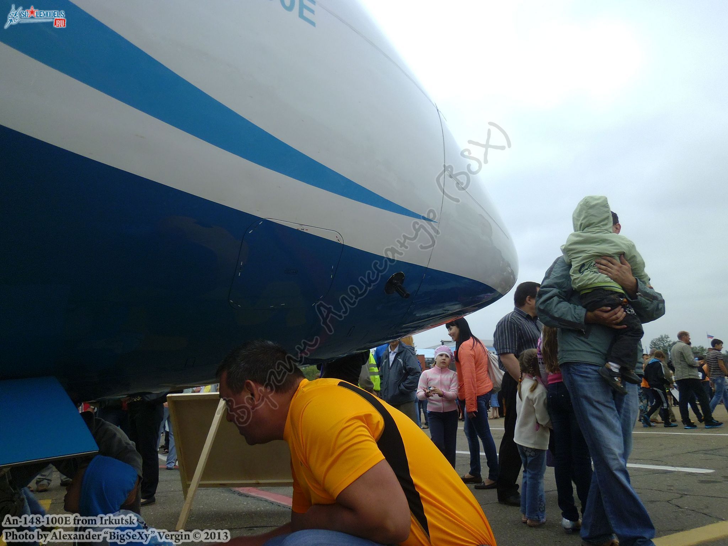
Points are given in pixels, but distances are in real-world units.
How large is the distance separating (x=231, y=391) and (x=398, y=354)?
399 cm

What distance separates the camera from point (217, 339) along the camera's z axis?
2.12m

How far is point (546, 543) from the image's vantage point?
10.2 feet

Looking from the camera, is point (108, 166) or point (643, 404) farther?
point (643, 404)

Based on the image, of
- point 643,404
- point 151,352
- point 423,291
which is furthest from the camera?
point 643,404

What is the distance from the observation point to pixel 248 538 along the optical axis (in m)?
1.75

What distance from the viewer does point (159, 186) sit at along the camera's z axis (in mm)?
1654

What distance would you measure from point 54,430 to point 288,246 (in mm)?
958

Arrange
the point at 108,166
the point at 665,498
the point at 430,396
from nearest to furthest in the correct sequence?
the point at 108,166
the point at 665,498
the point at 430,396

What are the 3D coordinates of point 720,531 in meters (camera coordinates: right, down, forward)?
(2.00, 1.45, 3.02)

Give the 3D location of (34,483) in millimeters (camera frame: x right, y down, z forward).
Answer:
(-3813, 2436, 6234)

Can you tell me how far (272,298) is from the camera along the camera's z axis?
213 centimetres

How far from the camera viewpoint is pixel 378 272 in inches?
95.1

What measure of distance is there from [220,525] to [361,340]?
2.24 metres

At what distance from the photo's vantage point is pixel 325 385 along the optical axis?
1.67 metres

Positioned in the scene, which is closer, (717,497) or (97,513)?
(97,513)

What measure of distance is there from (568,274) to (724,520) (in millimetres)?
1914

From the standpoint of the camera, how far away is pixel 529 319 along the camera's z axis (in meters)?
4.27

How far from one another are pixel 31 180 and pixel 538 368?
3202 mm

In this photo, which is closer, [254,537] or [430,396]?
[254,537]

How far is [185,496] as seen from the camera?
4.41 m

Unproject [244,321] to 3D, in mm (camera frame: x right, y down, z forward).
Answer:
(-470, 191, 2125)

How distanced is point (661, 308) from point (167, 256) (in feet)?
7.94
